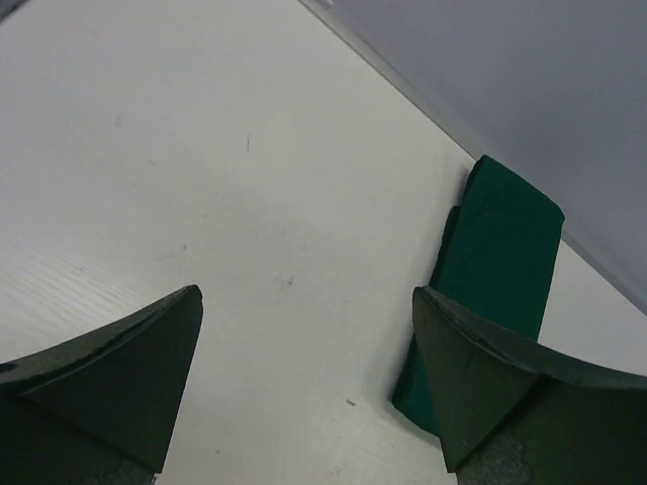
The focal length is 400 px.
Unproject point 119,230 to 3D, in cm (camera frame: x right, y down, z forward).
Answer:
(-14.9, -1.2, 29.2)

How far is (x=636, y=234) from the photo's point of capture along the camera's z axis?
57.8cm

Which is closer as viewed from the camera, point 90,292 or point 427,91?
point 90,292

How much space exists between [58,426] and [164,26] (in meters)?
0.367

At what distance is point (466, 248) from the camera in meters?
0.442

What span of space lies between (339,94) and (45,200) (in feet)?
0.965

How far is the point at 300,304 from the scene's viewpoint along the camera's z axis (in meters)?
0.353

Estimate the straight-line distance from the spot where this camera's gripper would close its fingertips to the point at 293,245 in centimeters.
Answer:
21.5

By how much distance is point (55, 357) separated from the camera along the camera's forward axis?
8.1 centimetres

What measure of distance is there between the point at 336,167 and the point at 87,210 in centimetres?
22.7

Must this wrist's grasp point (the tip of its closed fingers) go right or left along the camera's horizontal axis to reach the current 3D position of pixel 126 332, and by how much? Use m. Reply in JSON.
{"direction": "left", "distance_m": 0.042}

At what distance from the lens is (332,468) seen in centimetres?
33.5

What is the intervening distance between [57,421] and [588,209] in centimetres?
67.3

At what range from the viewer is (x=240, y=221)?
1.119ft

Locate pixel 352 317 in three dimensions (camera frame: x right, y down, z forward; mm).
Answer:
(29, 67, 377)

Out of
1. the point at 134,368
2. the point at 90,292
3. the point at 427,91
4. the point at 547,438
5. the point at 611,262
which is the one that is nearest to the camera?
the point at 547,438

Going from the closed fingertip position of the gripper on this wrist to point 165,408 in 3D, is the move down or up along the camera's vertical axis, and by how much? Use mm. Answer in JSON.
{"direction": "down", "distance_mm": 30}

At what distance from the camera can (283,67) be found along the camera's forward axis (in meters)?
0.399

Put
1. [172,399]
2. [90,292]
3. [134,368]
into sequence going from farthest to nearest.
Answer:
[90,292] > [172,399] > [134,368]

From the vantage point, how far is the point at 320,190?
390mm

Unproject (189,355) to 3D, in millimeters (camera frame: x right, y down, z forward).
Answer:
(-45, 37, 136)

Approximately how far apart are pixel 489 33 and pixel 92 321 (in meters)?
0.466

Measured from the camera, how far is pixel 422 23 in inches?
17.50

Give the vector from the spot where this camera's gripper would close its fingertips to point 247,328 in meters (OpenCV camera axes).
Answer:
(-0.056, 0.050, 0.175)

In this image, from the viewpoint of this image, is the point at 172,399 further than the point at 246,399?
No

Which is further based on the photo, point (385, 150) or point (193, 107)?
point (385, 150)

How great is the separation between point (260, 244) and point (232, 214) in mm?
35
